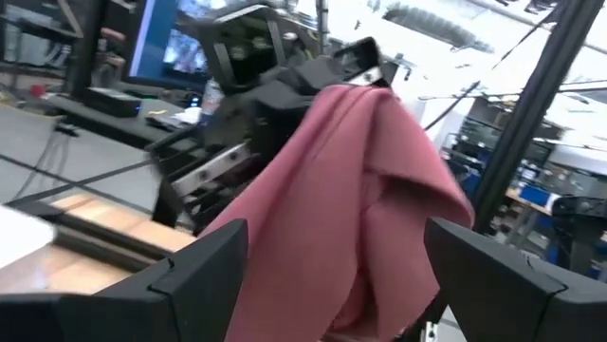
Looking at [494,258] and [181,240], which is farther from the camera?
[181,240]

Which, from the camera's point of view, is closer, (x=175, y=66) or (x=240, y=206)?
(x=240, y=206)

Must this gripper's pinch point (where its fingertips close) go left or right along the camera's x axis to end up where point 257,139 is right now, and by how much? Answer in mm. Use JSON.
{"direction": "left", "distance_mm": 39}

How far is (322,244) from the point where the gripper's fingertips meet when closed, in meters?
0.021

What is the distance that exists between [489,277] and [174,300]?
7.1 cm

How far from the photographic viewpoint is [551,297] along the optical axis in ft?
0.187

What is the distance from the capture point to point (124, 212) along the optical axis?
68.4 cm

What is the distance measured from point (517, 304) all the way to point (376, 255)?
7.1 cm

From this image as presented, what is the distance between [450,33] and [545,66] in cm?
400.0

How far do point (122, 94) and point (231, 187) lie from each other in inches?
35.71

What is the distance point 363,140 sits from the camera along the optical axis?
13.2 cm

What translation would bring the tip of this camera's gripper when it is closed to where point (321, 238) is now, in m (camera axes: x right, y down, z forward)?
(-0.004, 0.008, 0.018)

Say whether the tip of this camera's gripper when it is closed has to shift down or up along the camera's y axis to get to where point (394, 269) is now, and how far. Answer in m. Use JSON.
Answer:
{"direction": "down", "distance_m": 0.022}

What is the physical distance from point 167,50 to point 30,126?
322.0cm

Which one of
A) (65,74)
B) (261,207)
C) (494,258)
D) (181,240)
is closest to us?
(494,258)

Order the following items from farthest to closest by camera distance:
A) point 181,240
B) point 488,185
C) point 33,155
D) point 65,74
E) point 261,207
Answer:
point 65,74 → point 33,155 → point 181,240 → point 488,185 → point 261,207

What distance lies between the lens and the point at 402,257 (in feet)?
0.436

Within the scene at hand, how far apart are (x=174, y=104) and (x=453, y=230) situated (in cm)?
118.7

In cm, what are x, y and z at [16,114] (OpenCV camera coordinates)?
(-303.5, -62.4, 318.5)

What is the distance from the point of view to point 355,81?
229 mm

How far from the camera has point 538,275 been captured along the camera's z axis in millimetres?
64

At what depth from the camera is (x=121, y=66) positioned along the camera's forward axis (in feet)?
2.435

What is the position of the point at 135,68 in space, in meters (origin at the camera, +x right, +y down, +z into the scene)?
(-0.424, -0.261, 0.755)

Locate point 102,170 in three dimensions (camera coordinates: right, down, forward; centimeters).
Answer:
(-182.7, -3.2, 273.5)

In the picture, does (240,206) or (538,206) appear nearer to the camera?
(240,206)

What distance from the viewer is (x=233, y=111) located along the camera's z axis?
18.5 centimetres

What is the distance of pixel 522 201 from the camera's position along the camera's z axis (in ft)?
14.626
